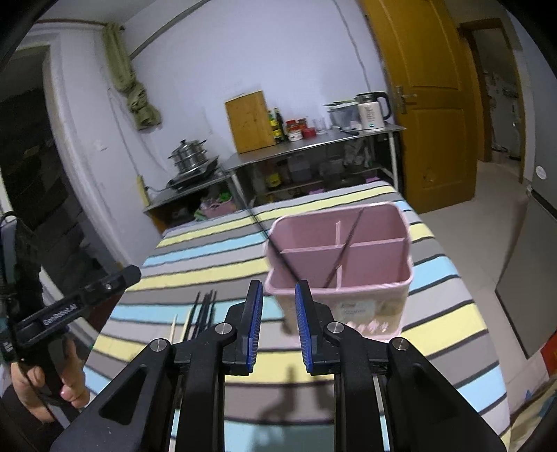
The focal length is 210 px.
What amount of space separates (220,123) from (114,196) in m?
0.97

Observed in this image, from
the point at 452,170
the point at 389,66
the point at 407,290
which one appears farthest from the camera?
the point at 452,170

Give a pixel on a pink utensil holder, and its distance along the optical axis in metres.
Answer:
(341, 264), 0.220 metres

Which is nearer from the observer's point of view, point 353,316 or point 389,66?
point 353,316

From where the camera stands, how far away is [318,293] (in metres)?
0.19

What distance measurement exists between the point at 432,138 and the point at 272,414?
168.3cm

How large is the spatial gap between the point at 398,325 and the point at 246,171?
4.805 ft

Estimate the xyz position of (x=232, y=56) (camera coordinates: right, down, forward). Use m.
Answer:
(-0.338, -1.342, 1.186)

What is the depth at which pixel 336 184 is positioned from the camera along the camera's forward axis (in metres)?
1.37

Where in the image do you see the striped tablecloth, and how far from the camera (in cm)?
(216,250), 52.3 cm

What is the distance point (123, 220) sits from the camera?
1.17 m

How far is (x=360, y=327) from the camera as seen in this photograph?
0.21m

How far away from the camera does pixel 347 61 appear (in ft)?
3.80

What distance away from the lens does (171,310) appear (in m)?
0.38

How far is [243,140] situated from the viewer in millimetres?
1515

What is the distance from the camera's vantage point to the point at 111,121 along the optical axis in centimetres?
104.2

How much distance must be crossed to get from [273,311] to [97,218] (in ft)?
4.55

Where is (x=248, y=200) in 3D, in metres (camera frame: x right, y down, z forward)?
(-0.193, -0.221, 1.446)

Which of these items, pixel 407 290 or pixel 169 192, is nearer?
pixel 407 290
